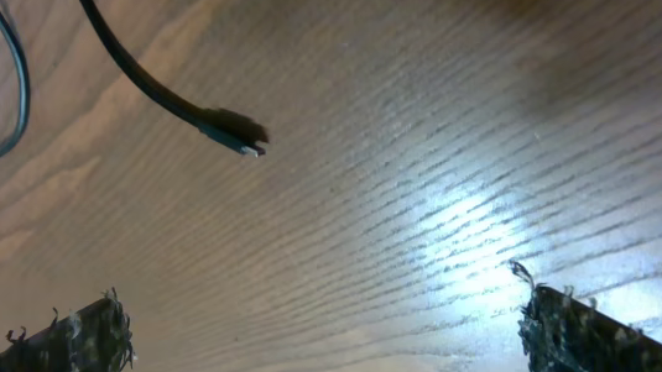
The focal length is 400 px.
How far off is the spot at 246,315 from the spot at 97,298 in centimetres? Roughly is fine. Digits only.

13

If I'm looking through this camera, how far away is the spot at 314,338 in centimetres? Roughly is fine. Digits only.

22

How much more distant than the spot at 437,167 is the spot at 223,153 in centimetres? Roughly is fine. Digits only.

3

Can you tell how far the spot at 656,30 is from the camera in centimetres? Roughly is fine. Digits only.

12

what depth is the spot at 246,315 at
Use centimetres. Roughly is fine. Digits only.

23

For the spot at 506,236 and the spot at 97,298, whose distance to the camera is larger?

spot at 97,298

